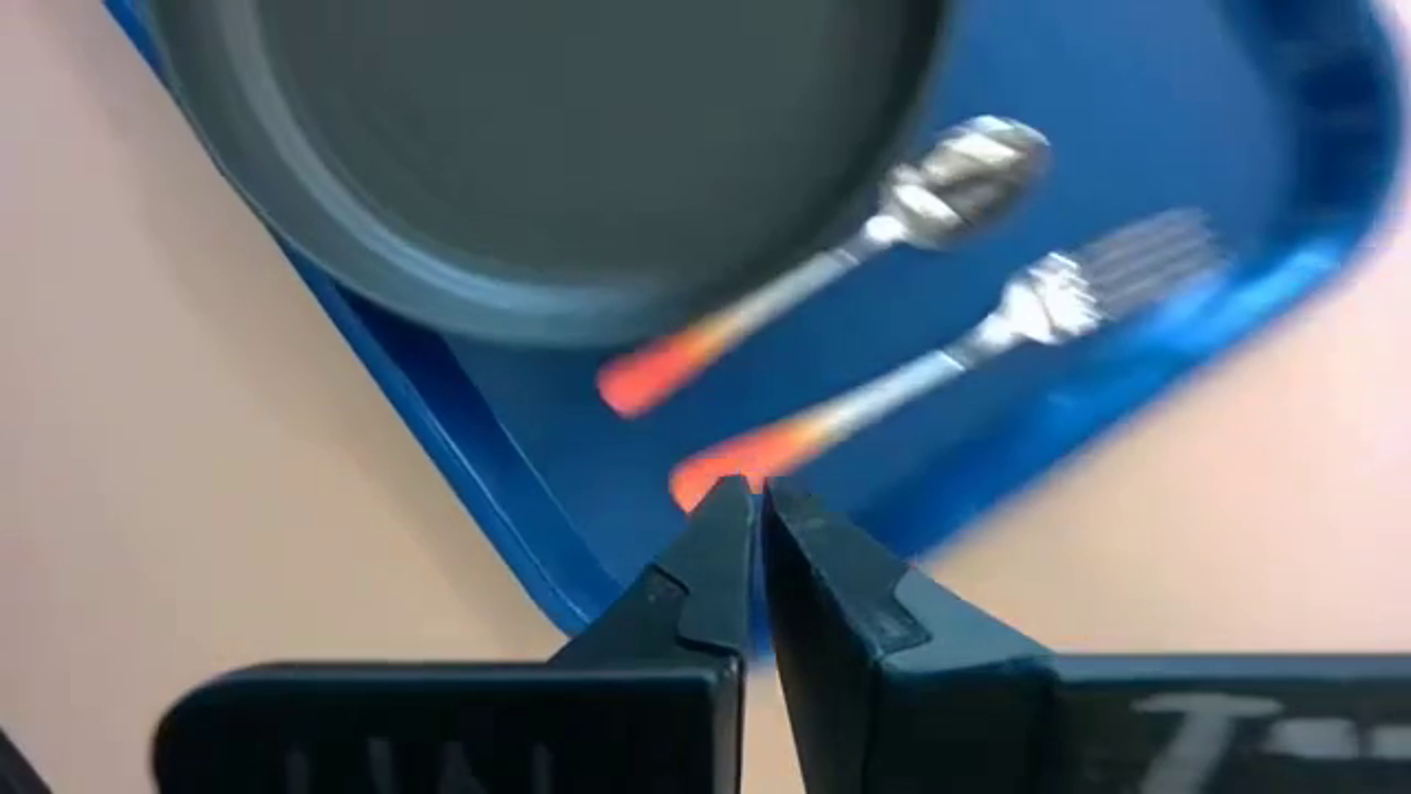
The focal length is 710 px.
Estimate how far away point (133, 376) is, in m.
0.29
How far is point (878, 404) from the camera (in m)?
0.29
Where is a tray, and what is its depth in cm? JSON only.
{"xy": [1213, 102], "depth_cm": 26.9}
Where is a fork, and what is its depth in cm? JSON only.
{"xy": [1081, 290], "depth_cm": 28.3}
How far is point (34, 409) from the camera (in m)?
0.29
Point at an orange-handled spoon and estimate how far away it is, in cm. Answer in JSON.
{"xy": [953, 190], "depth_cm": 27.0}
